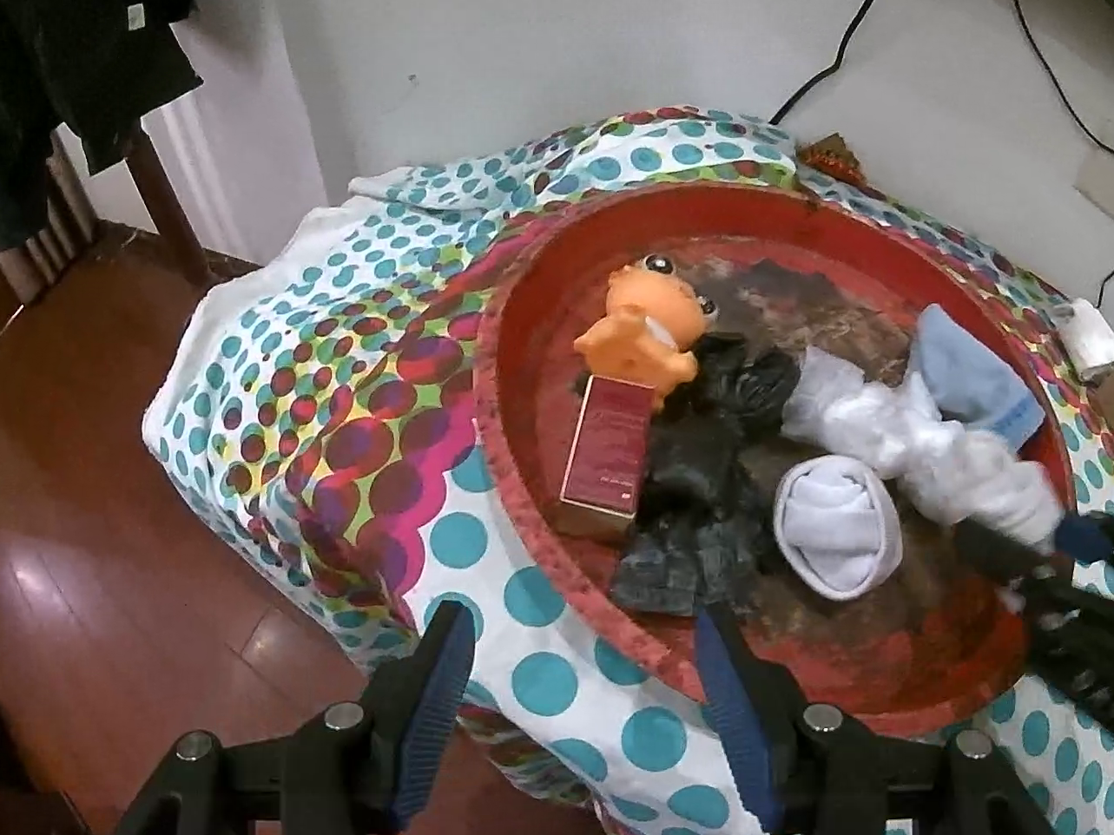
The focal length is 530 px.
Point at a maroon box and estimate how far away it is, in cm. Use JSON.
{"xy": [603, 476], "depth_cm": 19.6}
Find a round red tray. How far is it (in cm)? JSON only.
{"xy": [921, 652], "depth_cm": 19.1}
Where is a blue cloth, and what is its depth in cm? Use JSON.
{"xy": [974, 385], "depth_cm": 23.0}
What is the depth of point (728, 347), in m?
0.23
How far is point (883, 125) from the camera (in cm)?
34.7
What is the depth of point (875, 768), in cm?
6.0
